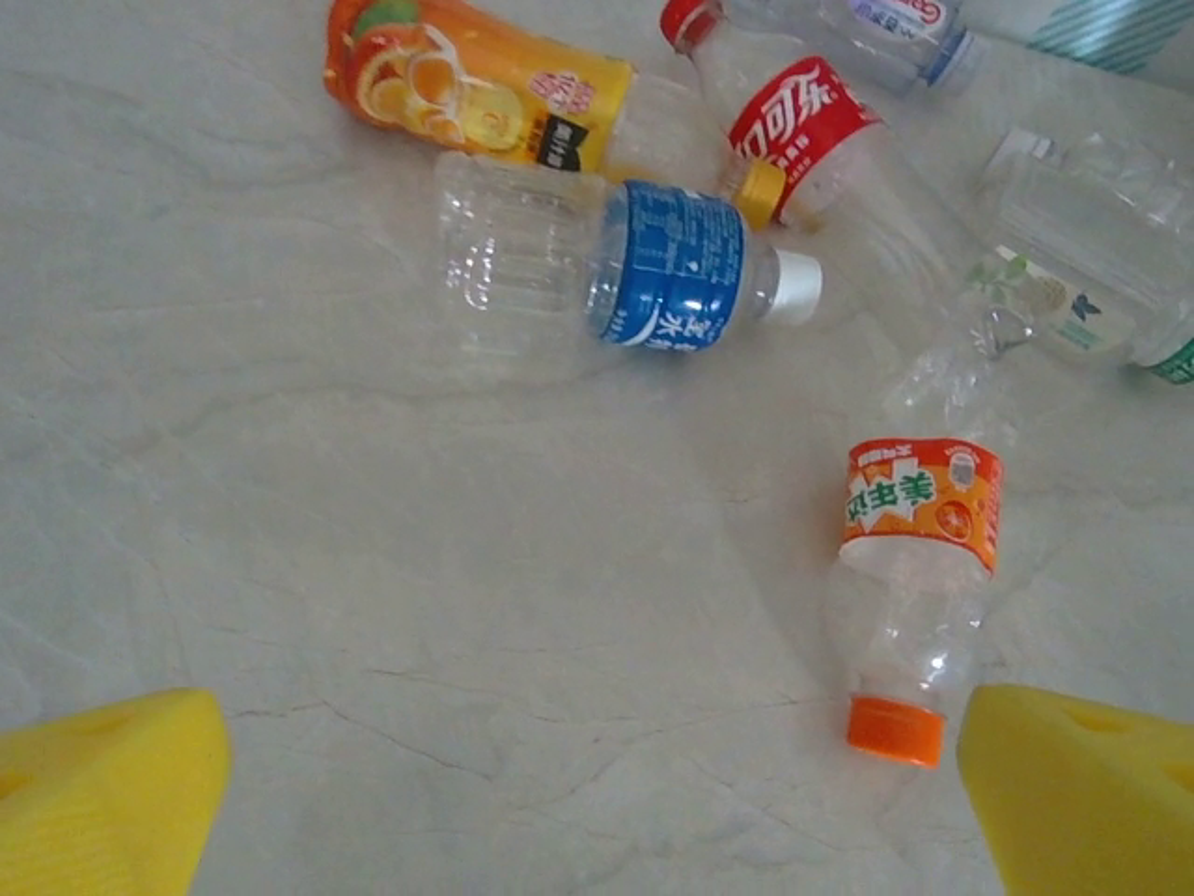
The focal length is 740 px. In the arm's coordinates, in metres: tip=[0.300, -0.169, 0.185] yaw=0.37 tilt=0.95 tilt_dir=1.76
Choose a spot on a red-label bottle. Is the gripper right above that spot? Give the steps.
Red-label bottle: pixel (793, 131)
Going straight down, the gripper lands at: (463, 787)
Error right in the picture: about 0.121 m
Error up in the picture: about 0.266 m
Picture right, in the arm's axes = (cos(yaw), sin(yaw)) = (cos(0.37), sin(0.37)) = (0.932, 0.362)
Picture up, in the arm's axes = (-sin(yaw), cos(yaw)) = (-0.362, 0.932)
Move = error right * picture right + error up * picture up = 0.121 * (0.932, 0.362) + 0.266 * (-0.362, 0.932) = (0.016, 0.292) m
New position = tip + move = (0.300, -0.169) + (0.016, 0.292) = (0.316, 0.123) m
Length of the move = sqrt(0.016^2 + 0.292^2) = 0.292 m
Lined up (within 0.02 m)? 0.292 >= 0.02, so no
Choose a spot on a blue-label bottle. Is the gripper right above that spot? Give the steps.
Blue-label bottle: pixel (635, 260)
Going straight down, the gripper lands at: (463, 787)
Error right in the picture: about 0.044 m
Error up in the picture: about 0.175 m
Picture right, in the arm's axes = (cos(yaw), sin(yaw)) = (cos(0.37), sin(0.37)) = (0.932, 0.362)
Picture up, in the arm's axes = (-sin(yaw), cos(yaw)) = (-0.362, 0.932)
Move = error right * picture right + error up * picture up = 0.044 * (0.932, 0.362) + 0.175 * (-0.362, 0.932) = (-0.022, 0.179) m
New position = tip + move = (0.300, -0.169) + (-0.022, 0.179) = (0.278, 0.010) m
Length of the move = sqrt((-0.022)^2 + 0.179^2) = 0.180 m
Lined up (within 0.02 m)? 0.180 >= 0.02, so no
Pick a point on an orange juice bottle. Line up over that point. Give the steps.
Orange juice bottle: pixel (467, 84)
Going straight down, the gripper lands at: (463, 787)
Error right in the picture: about -0.024 m
Error up in the picture: about 0.259 m
Picture right, in the arm's axes = (cos(yaw), sin(yaw)) = (cos(0.37), sin(0.37)) = (0.932, 0.362)
Picture up, in the arm's axes = (-sin(yaw), cos(yaw)) = (-0.362, 0.932)
Move = error right * picture right + error up * picture up = -0.024 * (0.932, 0.362) + 0.259 * (-0.362, 0.932) = (-0.116, 0.233) m
New position = tip + move = (0.300, -0.169) + (-0.116, 0.233) = (0.184, 0.064) m
Length of the move = sqrt((-0.116)^2 + 0.233^2) = 0.260 m
Lined up already (within 0.02 m)? 0.260 >= 0.02, so no
